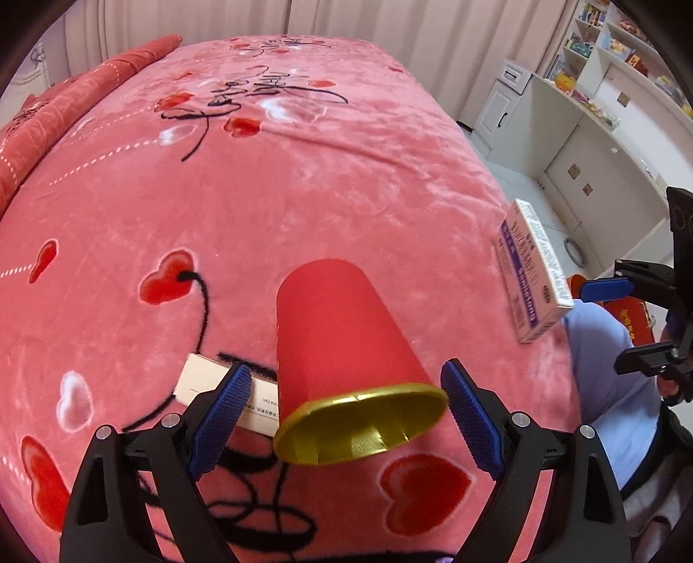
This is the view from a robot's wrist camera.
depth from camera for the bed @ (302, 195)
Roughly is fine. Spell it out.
Two hundred thirteen millimetres
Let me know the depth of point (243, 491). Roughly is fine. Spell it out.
One hundred eleven millimetres
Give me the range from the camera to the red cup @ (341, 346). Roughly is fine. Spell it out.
Eighty millimetres
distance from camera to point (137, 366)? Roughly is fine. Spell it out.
One hundred thirty millimetres
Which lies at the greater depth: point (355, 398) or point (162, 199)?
Point (162, 199)
